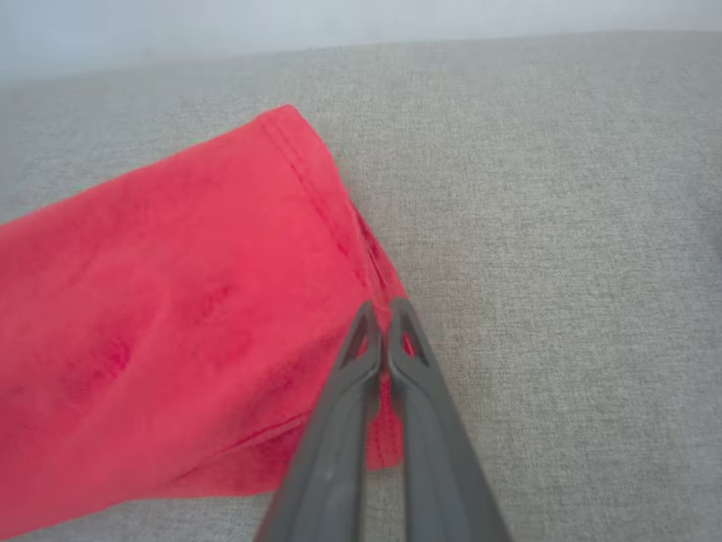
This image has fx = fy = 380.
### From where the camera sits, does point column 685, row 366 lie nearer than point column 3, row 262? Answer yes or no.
Yes

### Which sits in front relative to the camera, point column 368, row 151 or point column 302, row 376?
Point column 302, row 376

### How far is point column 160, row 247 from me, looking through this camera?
158 mm

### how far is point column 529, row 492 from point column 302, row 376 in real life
85 mm

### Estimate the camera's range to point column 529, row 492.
112 mm

